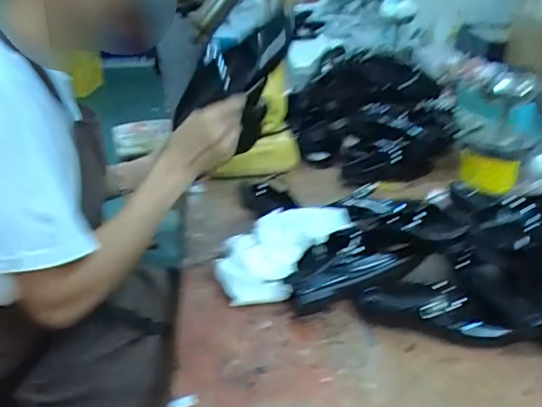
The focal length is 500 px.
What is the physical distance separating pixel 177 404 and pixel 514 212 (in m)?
0.558

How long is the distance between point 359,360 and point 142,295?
0.462 m

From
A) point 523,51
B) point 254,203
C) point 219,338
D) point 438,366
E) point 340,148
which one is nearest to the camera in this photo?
point 438,366

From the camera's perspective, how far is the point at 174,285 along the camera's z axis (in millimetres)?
951

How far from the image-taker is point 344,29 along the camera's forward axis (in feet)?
8.751

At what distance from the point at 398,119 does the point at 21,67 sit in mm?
844

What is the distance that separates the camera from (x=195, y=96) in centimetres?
70.3

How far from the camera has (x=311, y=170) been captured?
4.020 ft

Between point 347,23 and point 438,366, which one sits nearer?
point 438,366

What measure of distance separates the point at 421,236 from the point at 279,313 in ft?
0.761

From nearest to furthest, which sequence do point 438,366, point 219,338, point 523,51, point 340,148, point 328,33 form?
point 438,366 → point 219,338 → point 340,148 → point 523,51 → point 328,33

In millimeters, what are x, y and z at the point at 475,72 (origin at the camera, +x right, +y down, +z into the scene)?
(628, -403, 1532)

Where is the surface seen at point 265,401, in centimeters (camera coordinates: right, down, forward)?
(-0.7, 22.9, 57.5)

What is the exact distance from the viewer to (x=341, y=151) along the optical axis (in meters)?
1.192

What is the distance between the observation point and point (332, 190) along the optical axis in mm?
1113

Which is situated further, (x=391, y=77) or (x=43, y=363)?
(x=391, y=77)

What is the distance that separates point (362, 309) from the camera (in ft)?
2.290

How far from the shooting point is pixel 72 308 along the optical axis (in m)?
0.588

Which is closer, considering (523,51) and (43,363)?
(43,363)

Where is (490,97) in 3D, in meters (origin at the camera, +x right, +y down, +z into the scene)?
(0.448, -0.217, 1.016)

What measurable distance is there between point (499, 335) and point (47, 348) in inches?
24.21

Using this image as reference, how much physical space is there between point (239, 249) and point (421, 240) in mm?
291

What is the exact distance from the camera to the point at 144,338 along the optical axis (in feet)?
2.440
